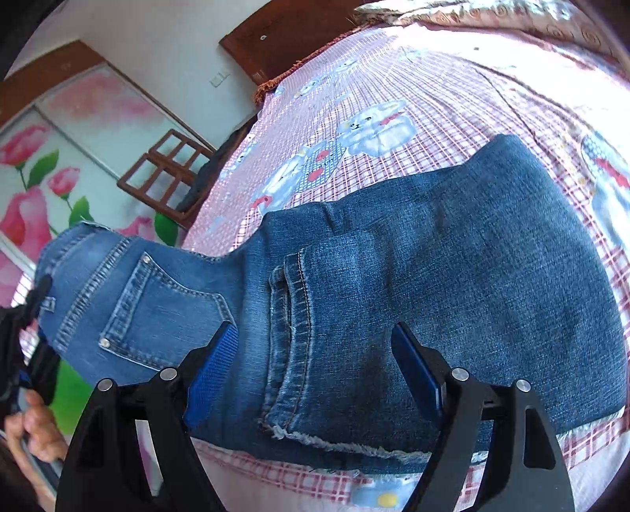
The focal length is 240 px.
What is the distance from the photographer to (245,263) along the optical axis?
242mm

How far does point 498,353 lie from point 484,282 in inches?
1.41

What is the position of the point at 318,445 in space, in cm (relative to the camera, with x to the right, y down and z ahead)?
(0.2, 10.7, 11.4)

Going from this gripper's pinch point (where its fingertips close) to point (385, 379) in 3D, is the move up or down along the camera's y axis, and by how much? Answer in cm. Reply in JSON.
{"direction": "down", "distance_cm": 2.7}

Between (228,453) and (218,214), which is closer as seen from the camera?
(228,453)

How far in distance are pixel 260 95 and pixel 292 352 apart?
4.629 ft

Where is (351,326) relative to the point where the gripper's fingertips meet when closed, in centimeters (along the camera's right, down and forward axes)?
(2.2, 0.5, 2.4)

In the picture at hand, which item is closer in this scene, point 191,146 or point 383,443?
point 383,443

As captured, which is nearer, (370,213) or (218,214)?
(370,213)

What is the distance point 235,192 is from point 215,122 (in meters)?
1.74

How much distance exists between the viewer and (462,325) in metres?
0.10

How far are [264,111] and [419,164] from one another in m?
1.01

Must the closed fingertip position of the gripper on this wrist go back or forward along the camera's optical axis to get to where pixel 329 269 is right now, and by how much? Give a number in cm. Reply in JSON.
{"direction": "forward", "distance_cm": 4.7}

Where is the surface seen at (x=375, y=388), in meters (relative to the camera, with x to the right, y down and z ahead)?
(0.033, 0.069, 0.119)

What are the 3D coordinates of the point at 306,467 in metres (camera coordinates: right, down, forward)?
(-0.006, 0.139, 0.122)

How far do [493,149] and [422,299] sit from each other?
0.367ft

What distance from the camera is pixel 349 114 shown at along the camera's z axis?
0.37 metres

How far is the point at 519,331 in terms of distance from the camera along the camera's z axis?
7.5 centimetres

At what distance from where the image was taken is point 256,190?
0.42 metres

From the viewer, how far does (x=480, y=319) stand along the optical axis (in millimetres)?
93

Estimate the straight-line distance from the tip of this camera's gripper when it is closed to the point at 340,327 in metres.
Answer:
0.03

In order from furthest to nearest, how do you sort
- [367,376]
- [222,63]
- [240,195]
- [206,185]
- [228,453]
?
[222,63]
[206,185]
[240,195]
[228,453]
[367,376]

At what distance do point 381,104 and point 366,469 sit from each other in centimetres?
43.5

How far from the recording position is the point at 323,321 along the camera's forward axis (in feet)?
0.54

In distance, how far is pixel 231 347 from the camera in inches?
4.06

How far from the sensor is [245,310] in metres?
0.20

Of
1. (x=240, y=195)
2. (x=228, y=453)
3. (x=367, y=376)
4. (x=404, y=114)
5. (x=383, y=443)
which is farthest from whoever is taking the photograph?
(x=240, y=195)
